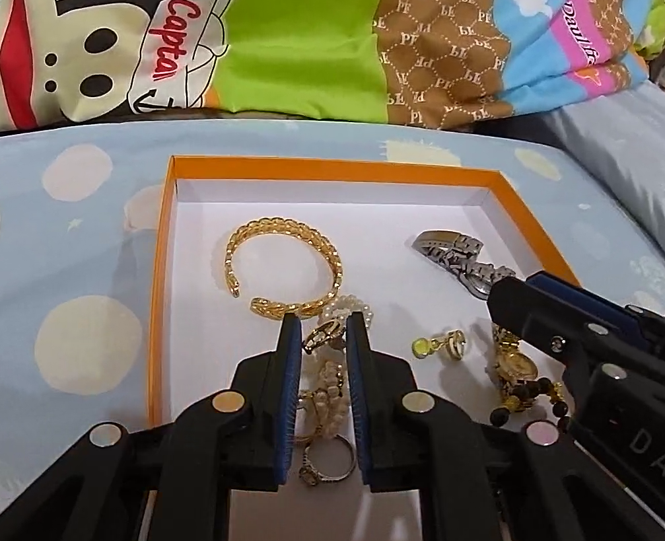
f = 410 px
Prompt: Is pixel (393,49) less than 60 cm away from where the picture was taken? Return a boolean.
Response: true

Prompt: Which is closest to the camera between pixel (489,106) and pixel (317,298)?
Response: pixel (317,298)

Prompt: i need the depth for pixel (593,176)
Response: 35.7 cm

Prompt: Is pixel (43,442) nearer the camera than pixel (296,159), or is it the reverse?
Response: pixel (43,442)

